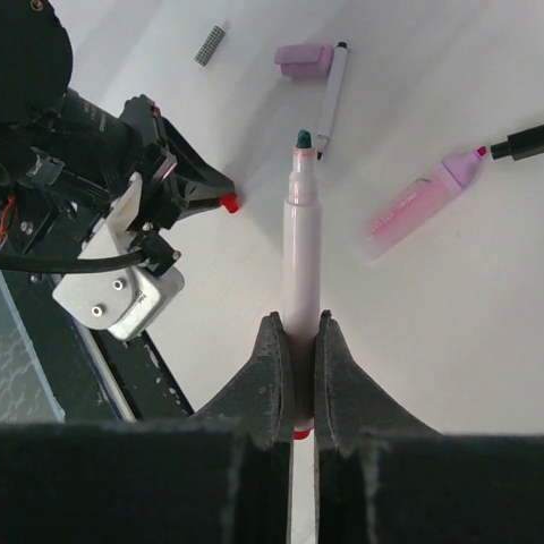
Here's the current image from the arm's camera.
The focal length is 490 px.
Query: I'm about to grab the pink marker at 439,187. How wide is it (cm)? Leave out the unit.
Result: 2
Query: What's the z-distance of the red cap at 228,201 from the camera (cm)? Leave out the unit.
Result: 38
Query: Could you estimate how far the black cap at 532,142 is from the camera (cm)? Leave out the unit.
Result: 28
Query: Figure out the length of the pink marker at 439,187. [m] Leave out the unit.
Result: 0.09
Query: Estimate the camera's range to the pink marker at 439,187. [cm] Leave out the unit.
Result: 30
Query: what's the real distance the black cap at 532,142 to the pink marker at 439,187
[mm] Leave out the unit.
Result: 57
